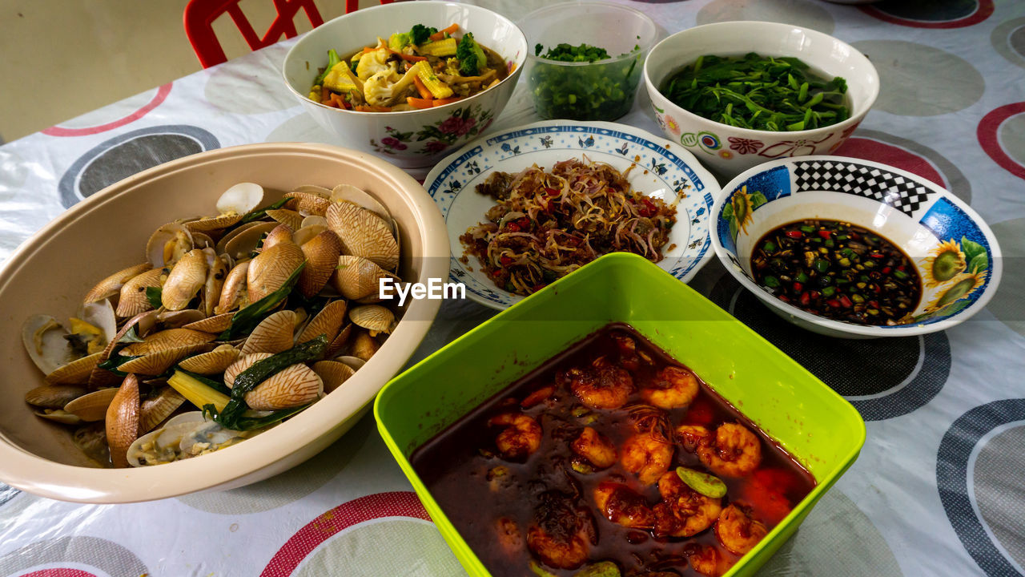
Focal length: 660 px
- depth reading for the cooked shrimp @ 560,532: 12.2 inches
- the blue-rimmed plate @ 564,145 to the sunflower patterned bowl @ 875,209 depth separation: 3.2 inches
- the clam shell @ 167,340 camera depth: 14.6 inches
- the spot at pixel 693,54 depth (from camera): 23.2 inches
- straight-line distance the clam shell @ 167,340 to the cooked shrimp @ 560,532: 9.5 inches
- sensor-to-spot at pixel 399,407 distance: 12.9 inches
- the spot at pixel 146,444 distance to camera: 13.4 inches
